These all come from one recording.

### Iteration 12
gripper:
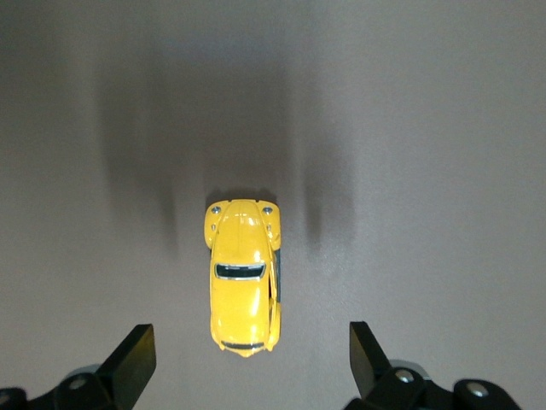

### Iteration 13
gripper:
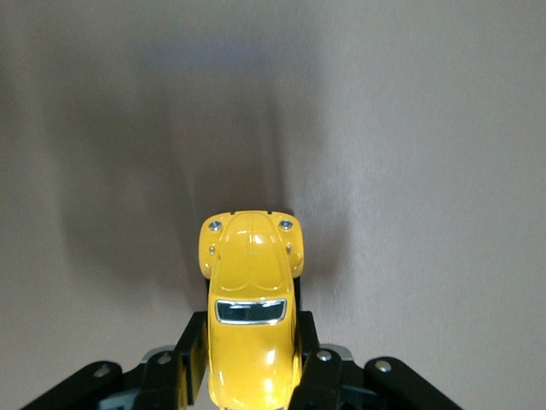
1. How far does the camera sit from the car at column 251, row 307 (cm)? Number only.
12.6
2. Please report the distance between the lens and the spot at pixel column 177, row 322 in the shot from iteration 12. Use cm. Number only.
23.6
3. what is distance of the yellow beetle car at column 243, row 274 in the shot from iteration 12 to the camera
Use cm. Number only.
17.8
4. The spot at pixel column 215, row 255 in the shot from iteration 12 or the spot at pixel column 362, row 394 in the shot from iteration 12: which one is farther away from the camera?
spot at pixel column 215, row 255 in the shot from iteration 12
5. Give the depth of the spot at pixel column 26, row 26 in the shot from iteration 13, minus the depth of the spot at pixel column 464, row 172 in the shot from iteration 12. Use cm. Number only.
-6.2
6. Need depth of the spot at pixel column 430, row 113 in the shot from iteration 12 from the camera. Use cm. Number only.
20.3
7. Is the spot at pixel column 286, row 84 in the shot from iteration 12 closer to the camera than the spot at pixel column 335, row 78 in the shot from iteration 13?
No
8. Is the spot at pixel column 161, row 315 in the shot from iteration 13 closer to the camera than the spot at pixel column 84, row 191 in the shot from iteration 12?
Yes
